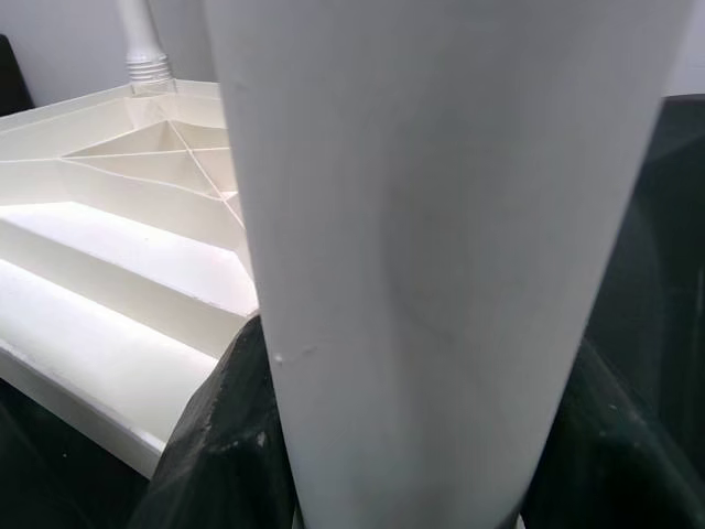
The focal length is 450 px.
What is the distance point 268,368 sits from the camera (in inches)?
2.50

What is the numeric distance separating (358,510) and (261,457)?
0.052ft

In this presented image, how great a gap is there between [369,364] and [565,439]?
0.03 metres

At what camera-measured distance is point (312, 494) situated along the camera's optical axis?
0.06 metres

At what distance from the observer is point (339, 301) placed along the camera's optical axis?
0.05 metres

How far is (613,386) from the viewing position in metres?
0.06

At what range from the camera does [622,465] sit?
54 mm

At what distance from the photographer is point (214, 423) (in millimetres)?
57

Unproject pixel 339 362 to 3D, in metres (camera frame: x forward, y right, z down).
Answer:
(0.053, -0.002, 0.012)

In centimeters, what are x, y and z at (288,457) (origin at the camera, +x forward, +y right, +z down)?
(6.2, -0.9, 2.8)

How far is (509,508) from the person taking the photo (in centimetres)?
6.2

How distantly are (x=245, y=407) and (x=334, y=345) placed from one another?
0.64 inches

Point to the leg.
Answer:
[442, 254]

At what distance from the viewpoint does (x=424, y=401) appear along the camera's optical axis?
0.174 ft
